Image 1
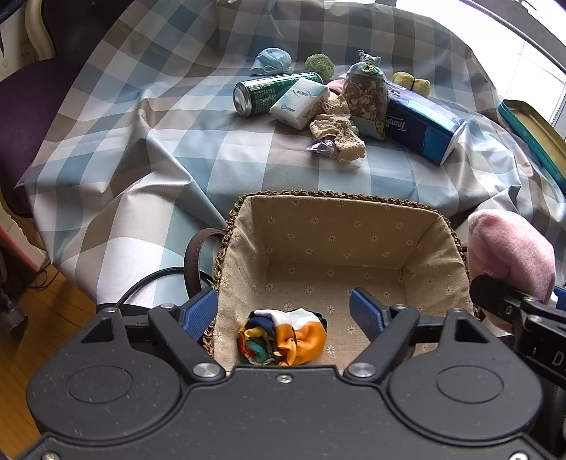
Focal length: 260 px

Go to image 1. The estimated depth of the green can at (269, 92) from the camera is 34.5 centimetres.
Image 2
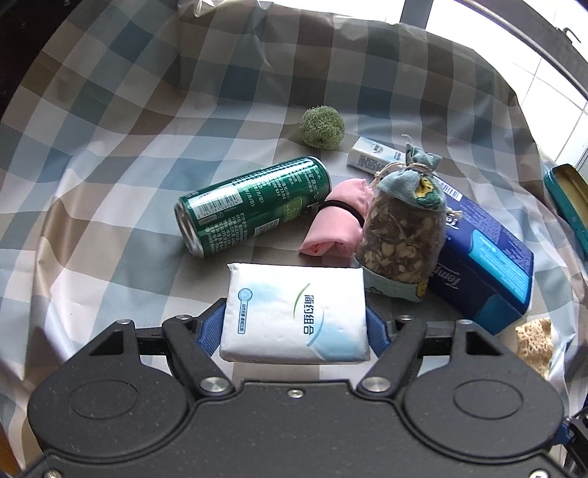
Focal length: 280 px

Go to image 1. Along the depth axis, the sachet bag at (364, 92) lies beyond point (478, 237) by 19.6 centimetres.
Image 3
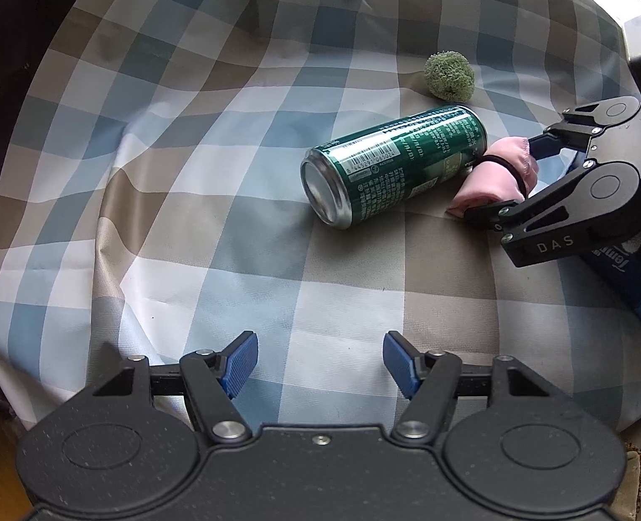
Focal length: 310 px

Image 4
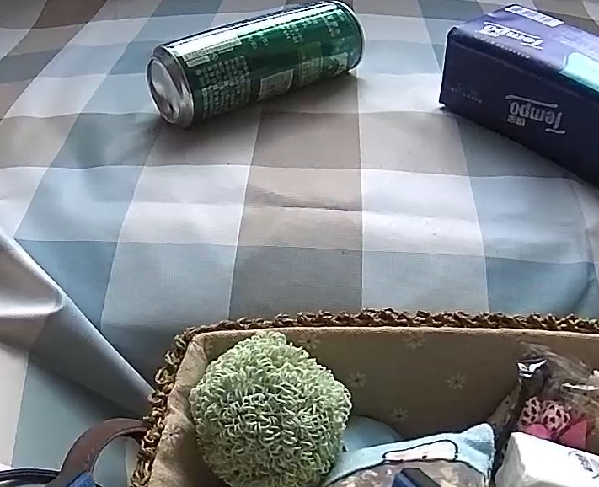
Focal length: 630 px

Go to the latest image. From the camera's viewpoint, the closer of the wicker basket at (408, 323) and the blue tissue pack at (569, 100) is the wicker basket.
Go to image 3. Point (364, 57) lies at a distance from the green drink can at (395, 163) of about 30.0 centimetres.
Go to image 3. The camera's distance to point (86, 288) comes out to 18.6 centimetres.
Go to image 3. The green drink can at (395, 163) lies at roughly 17.9 centimetres from the camera.
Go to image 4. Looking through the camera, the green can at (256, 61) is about 38.3 centimetres away.
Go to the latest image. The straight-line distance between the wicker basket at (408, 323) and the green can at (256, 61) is 20.1 centimetres.
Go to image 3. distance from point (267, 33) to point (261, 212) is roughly 33.2 centimetres
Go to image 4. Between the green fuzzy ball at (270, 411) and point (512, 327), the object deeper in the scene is point (512, 327).
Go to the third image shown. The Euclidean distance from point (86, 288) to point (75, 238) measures 6.4 centimetres.
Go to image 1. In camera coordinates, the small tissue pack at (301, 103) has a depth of 32.6 centimetres.
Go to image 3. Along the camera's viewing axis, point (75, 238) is 21.3 centimetres out.
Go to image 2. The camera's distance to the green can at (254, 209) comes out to 22.0 centimetres.
